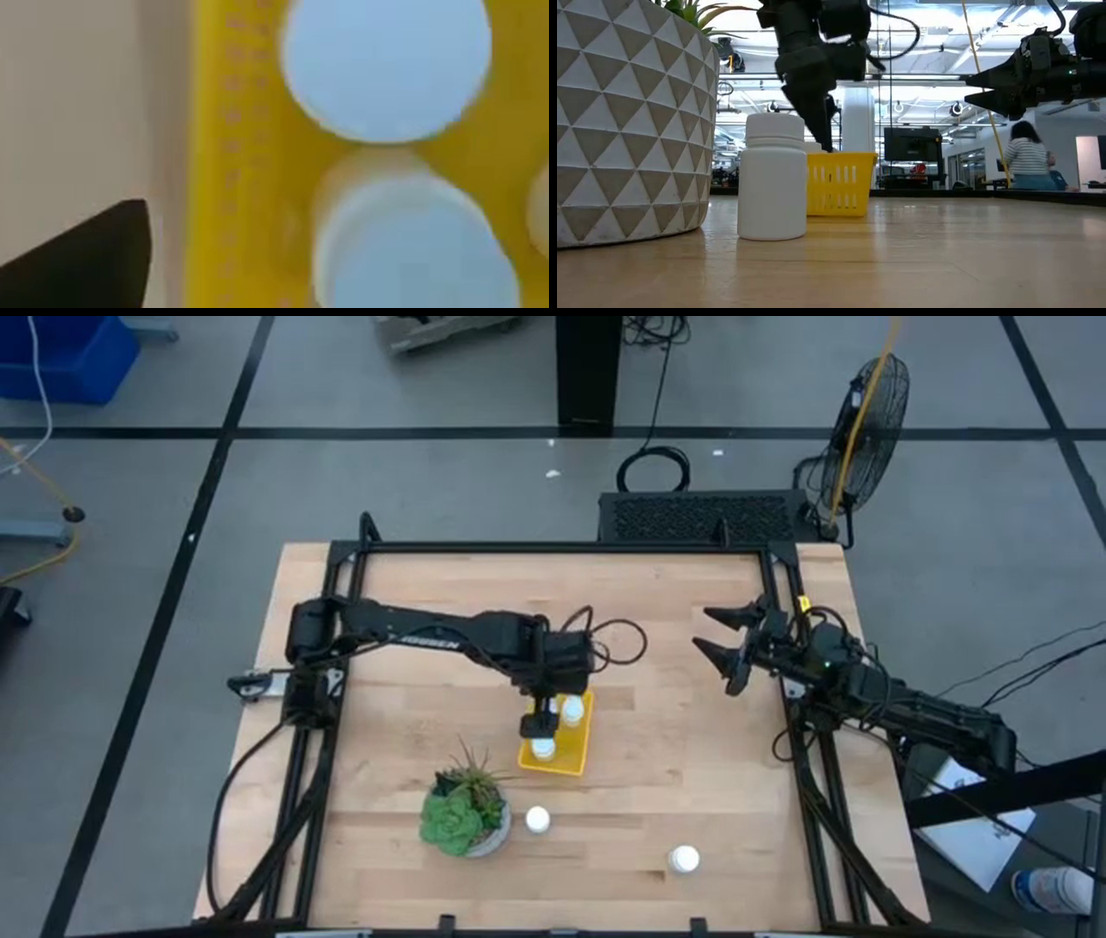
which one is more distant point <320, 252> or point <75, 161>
Point <75, 161>, it's more distant.
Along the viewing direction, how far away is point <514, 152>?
7.2 in from the camera.
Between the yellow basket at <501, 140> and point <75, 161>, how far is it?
They're about 4.9 in apart.
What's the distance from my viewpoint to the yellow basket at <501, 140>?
7.2 in, roughly.
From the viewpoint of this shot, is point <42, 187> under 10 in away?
yes
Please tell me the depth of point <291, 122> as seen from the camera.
I'd estimate 7.1 in.
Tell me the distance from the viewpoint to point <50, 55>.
That's 7.4 in.
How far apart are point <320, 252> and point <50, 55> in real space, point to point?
Roughly 4.2 in.
